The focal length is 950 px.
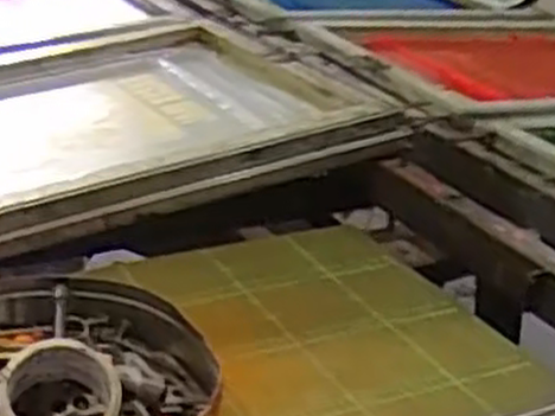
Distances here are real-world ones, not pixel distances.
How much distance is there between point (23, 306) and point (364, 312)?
1.079ft

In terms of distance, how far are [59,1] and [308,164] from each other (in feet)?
2.47

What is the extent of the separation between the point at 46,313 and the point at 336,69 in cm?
73.5

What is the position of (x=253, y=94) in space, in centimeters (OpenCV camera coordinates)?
(-3.4, -15.5, 131.2)

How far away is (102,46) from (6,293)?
25.11 inches

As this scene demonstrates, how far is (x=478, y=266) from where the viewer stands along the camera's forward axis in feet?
3.68

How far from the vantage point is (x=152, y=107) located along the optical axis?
1.23m

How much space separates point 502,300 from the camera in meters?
1.12

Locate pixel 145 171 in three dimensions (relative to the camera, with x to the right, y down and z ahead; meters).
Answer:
(-0.144, -0.040, 1.028)

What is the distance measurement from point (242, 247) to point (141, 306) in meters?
0.23

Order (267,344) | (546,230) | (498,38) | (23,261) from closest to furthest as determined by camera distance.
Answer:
1. (267,344)
2. (23,261)
3. (546,230)
4. (498,38)

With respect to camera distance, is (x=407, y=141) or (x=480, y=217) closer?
(x=480, y=217)

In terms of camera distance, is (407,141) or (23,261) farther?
(407,141)

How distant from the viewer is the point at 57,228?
0.97 m

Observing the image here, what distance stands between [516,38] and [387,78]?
0.42 meters

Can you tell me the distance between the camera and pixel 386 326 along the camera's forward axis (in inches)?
35.76

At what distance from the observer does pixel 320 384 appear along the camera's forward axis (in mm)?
835

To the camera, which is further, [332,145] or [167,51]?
[167,51]

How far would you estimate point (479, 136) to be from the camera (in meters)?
1.24

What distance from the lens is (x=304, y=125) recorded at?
1.14 m

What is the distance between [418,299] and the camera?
0.96 metres

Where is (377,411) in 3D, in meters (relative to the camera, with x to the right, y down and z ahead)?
(0.083, 0.171, 0.809)

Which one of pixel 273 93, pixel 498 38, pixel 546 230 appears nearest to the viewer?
pixel 546 230
